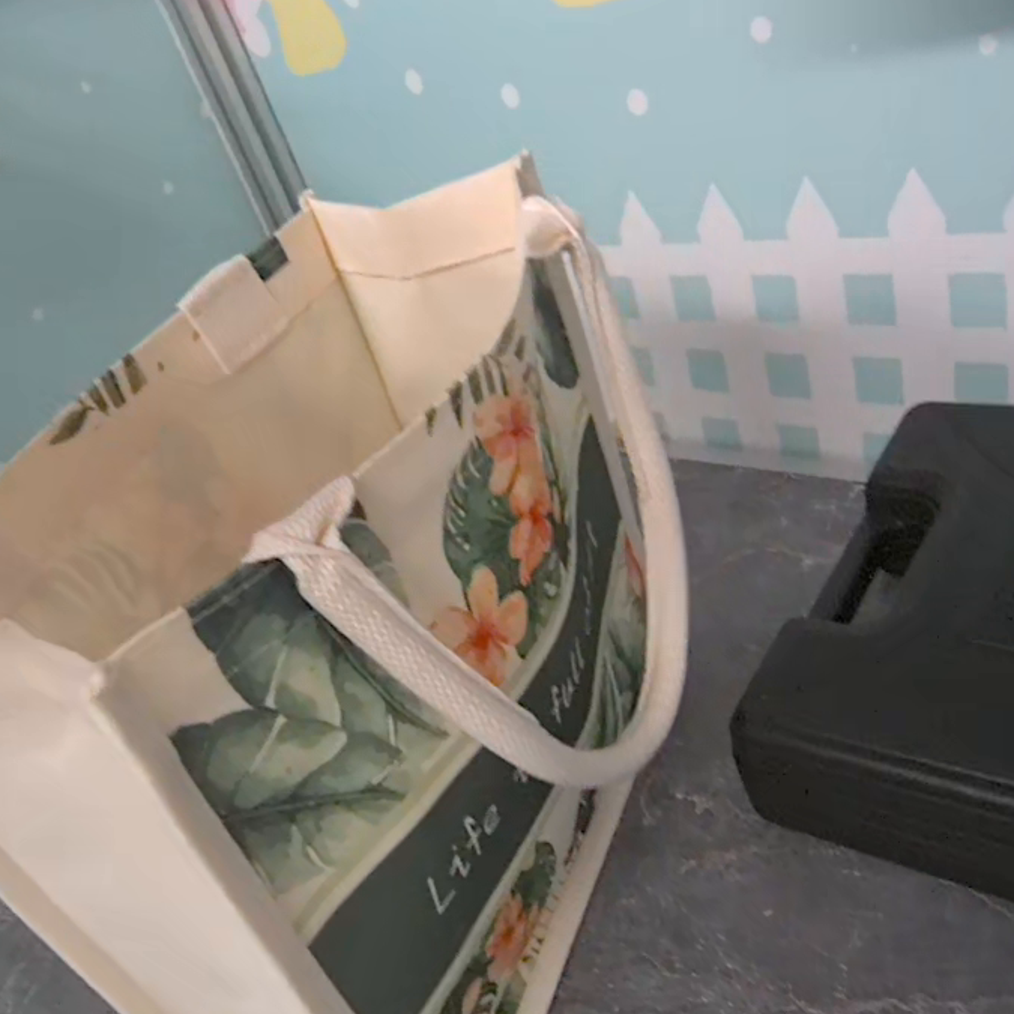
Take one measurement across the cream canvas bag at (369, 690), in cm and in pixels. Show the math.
Real span ~ 28.5 cm
Opposite edges: (86, 979), (647, 409)
Apparent span = sqrt((647 - 86)**2 + (979 - 409)**2) = 800 px
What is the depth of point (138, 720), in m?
0.247
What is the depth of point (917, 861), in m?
0.408
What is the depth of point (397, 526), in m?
0.290
